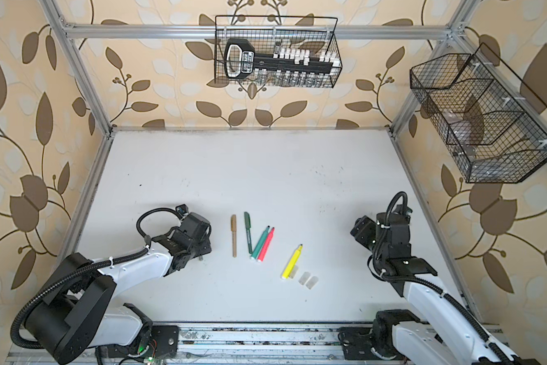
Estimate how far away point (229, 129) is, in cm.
126.2
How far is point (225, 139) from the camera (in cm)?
123.2
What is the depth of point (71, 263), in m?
0.47
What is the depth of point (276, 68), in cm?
86.7
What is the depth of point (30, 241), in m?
0.82
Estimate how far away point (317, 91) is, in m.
1.13
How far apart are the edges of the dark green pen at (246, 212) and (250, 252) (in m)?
0.13
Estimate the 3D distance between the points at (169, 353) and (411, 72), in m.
0.98
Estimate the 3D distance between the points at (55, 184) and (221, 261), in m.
0.56
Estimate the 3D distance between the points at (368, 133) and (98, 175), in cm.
105.5
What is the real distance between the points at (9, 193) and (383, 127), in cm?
130.0
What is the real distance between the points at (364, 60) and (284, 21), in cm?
31.6
